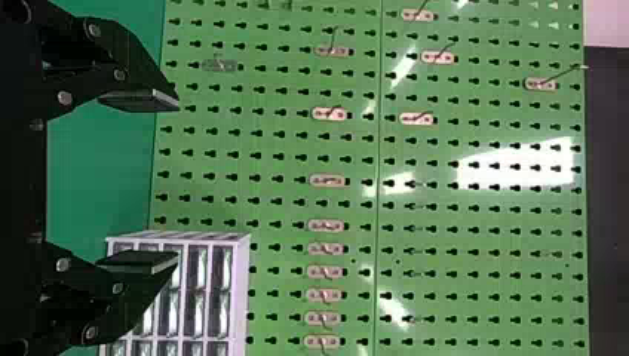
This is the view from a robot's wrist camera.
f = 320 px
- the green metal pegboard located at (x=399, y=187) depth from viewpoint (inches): 28.2
